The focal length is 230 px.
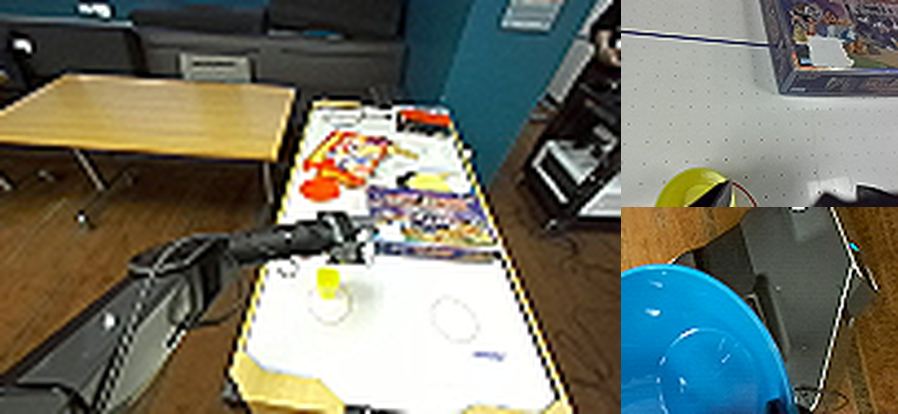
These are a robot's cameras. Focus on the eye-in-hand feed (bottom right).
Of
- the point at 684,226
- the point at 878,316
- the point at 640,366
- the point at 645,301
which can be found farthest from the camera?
the point at 684,226

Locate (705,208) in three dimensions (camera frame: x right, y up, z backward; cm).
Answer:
(-23.6, 44.5, -99.7)

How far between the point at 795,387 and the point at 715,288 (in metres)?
0.461

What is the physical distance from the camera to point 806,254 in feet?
1.752

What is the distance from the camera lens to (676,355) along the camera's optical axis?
0.194 metres

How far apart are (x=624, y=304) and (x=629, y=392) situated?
2.78 inches

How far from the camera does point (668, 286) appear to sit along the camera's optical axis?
0.486ft

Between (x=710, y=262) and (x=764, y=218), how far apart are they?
232mm

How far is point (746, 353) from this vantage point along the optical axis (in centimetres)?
16.9

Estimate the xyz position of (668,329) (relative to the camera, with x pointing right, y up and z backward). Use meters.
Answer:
(-0.073, -0.016, -0.185)

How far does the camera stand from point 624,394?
17.2 cm

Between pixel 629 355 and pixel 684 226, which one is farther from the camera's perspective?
pixel 684 226

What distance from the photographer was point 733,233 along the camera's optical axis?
68.7 centimetres

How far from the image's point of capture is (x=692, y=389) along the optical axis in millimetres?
187

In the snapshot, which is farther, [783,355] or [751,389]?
[783,355]

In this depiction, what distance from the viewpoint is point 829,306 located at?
50.7 centimetres

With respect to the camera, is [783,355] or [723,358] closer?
[723,358]

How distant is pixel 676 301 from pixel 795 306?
40.4 cm

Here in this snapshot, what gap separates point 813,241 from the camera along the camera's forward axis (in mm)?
527

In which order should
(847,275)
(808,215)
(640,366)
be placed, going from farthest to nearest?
(808,215) > (847,275) > (640,366)

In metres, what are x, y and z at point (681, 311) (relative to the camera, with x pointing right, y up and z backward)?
(-0.058, -0.001, -0.172)

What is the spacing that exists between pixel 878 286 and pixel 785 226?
0.373 meters

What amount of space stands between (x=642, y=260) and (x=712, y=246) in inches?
26.89
